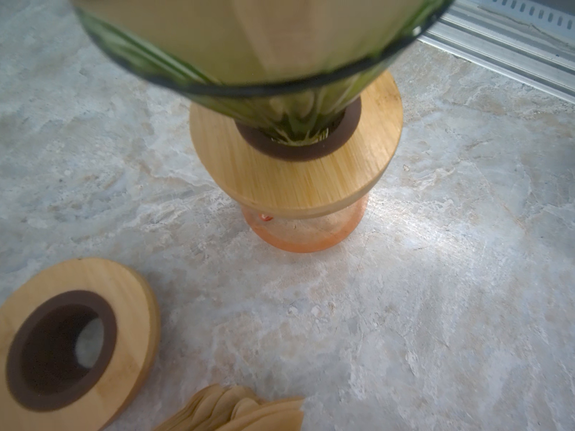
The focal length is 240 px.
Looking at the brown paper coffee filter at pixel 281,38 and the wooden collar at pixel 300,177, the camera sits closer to the brown paper coffee filter.
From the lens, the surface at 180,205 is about 21.3 centimetres away.
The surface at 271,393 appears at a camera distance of 16.3 centimetres.
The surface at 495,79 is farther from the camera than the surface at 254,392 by 7.4 centimetres.
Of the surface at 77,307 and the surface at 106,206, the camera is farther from the surface at 106,206.
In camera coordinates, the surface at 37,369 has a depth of 15.9 centimetres.
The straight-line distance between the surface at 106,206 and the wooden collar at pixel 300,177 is 19.4 centimetres.
